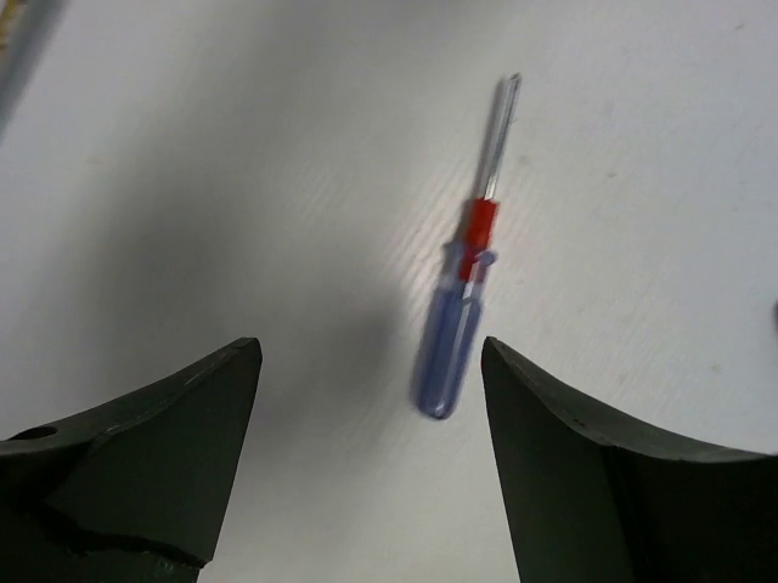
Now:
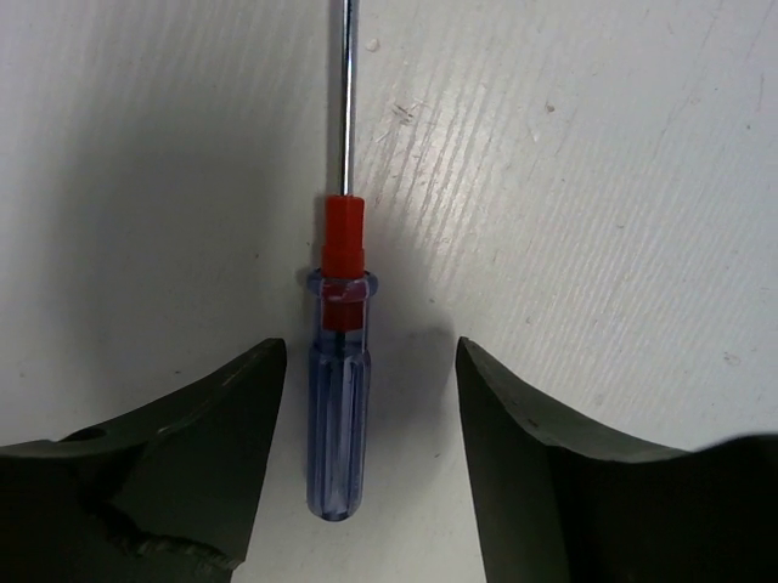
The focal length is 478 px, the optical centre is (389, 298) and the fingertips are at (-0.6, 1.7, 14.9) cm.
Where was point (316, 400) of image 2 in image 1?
[443, 327]
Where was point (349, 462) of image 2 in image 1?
[455, 376]
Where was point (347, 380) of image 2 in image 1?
[464, 318]
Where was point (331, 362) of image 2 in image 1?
[457, 303]
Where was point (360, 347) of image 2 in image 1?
[477, 297]
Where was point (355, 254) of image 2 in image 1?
[485, 237]
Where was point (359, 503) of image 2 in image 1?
[454, 409]
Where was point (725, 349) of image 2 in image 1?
[713, 360]
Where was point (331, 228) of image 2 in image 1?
[476, 217]
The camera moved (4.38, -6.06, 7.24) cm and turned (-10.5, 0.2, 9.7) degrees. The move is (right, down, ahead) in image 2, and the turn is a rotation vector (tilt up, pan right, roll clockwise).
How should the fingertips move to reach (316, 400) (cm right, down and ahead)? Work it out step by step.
In image 1: (443, 327)
Lens distortion: small
Without the rotation = (443, 327) rotated by (10.5, -0.2, -9.7) degrees = (438, 230)
Shift in y = 230 - 400 = -170 px
Pixels from centre = 230 - 298 = -68 px
Depth = (focal length · move down - pixels from centre · move ahead) / shift = (478 · (-6.06) - (-68) · 7.24) / (-170) = (-2896.68 - (-492.32)) / (-170) = -2404.36 / (-170) = 14.1 cm
Right of the camera = (x - centre x) · depth / focal length = (316 - 389) · 14.1 / 478 = -2.2 cm
Down from the camera = (y - centre y) · depth / focal length = (400 - 298) · 14.1 / 478 = 3.0 cm
From the fingertips = (right, down, depth) - fingertips = (-2.2, 3.0, 14.1) - (-0.6, 1.7, 14.9) = (-1.6, 1.3, -0.8) cm
Between the fingers? yes
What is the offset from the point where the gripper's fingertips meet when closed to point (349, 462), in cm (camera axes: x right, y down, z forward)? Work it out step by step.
In image 1: (455, 376)
Lens distortion: small
Without the rotation = (455, 376) rotated by (10.5, -0.2, -9.7) degrees = (457, 276)
Shift in y = 276 - 462 = -186 px
Pixels from centre = 276 - 298 = -22 px
Depth = (focal length · move down - pixels from centre · move ahead) / shift = (478 · (-6.06) - (-22) · 7.24) / (-186) = (-2896.68 - (-159.28)) / (-186) = -2737.4 / (-186) = 14.7 cm
Right of the camera = (x - centre x) · depth / focal length = (349 - 389) · 14.7 / 478 = -1.2 cm
Down from the camera = (y - centre y) · depth / focal length = (462 - 298) · 14.7 / 478 = 5.0 cm
From the fingertips = (right, down, depth) - fingertips = (-1.2, 5.0, 14.7) - (-0.6, 1.7, 14.9) = (-0.6, 3.3, -0.2) cm
Between the fingers? no
